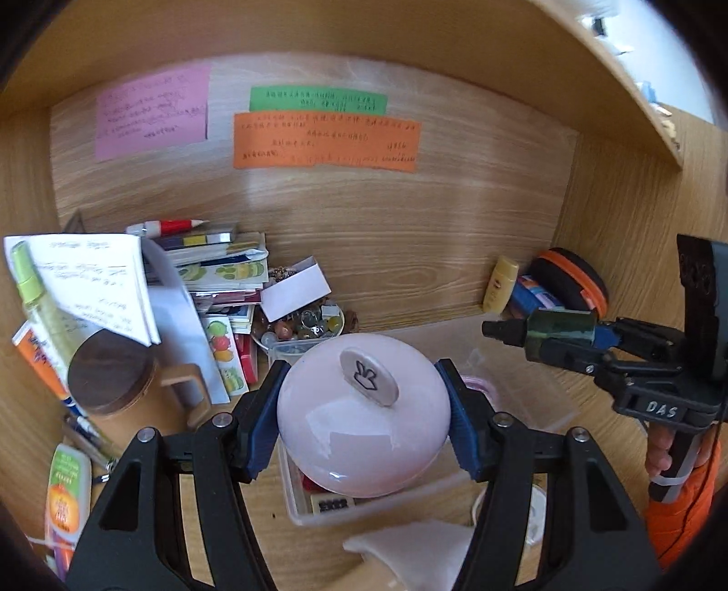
Q1. Is the pink jar less than 0.13 m from the camera? (Y/N)
A1. Y

Q2. Please tell me the depth of the spot at (336, 149) as seen from the camera. Answer in m.
A2. 0.268 m

